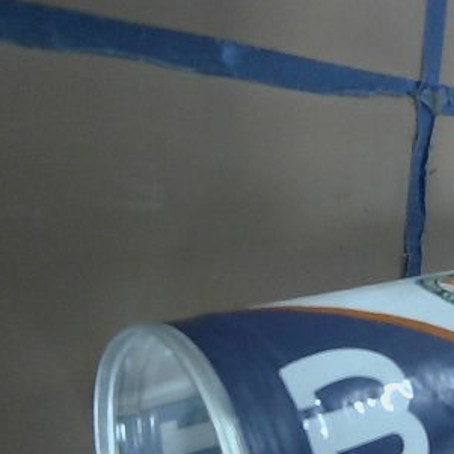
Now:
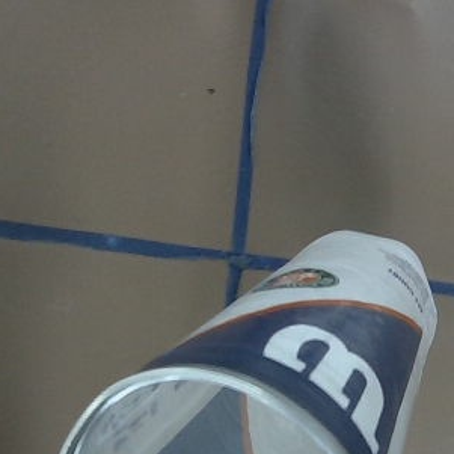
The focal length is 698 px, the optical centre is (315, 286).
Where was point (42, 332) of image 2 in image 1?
[108, 260]
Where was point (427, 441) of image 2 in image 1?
out of view
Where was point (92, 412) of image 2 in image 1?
moved
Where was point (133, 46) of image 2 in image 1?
out of view
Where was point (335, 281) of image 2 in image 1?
moved
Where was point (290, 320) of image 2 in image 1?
moved
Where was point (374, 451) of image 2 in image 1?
moved
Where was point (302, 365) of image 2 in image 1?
moved
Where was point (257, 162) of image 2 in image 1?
out of view
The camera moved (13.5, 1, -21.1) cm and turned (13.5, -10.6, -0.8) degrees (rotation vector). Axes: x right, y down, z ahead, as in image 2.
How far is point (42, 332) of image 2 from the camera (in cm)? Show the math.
In image 1: (108, 260)
Lens distortion: small
Corrected for the turn = (108, 260) rotated by (-13.5, 10.6, 0.8) degrees = (240, 423)
Shift in x = 240 − 42 = 198 px
Pixels from centre = 240 − 315 = -75 px
Depth = (focal length × move right − pixels from centre × move ahead) ÷ shift = (698 × 13.5 − (-75) × (-21.1)) ÷ 198 = (9423 − 1582.5) ÷ 198 = 7840.5 ÷ 198 = 39.6 cm
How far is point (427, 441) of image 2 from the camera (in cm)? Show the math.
In image 1: out of view, so can't triangulate
Depth ≈ 50.9 cm
